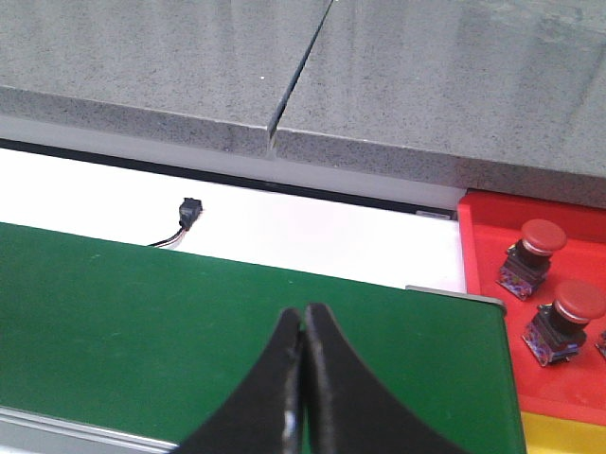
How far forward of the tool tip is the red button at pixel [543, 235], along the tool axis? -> Approximately 286 millimetres.
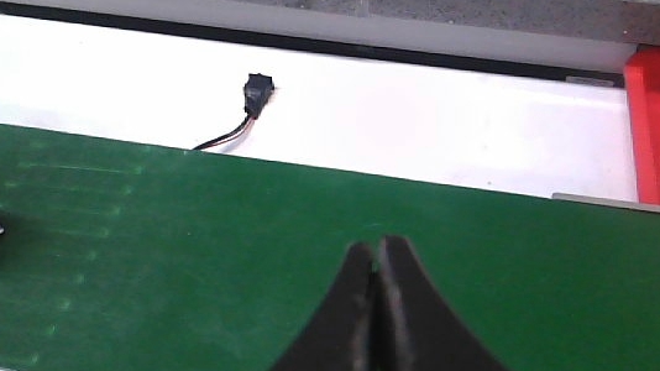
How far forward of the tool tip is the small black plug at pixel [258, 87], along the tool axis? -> Approximately 387 millimetres.
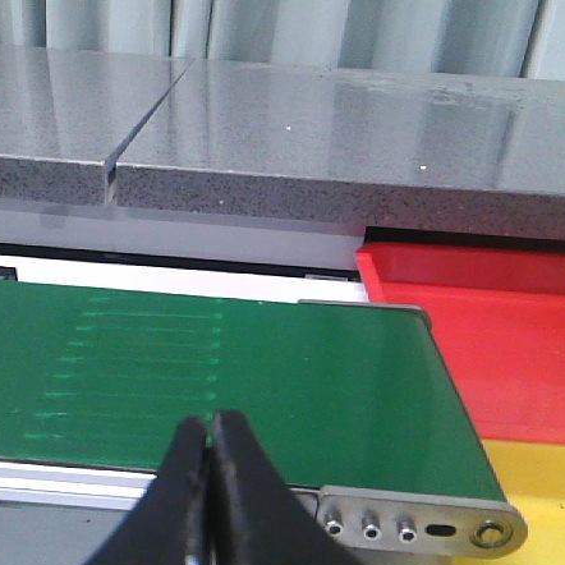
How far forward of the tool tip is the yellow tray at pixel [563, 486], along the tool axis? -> Approximately 184 millimetres.
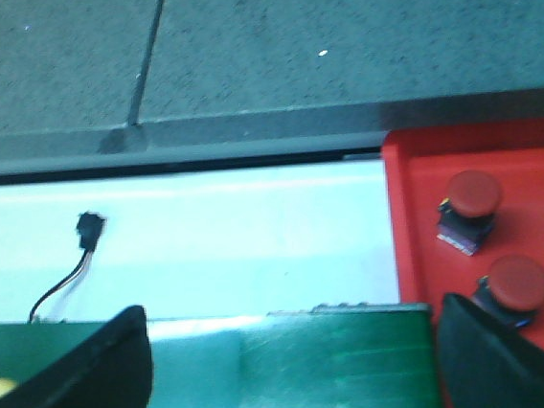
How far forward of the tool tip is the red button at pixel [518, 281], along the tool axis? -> Approximately 172 millimetres.
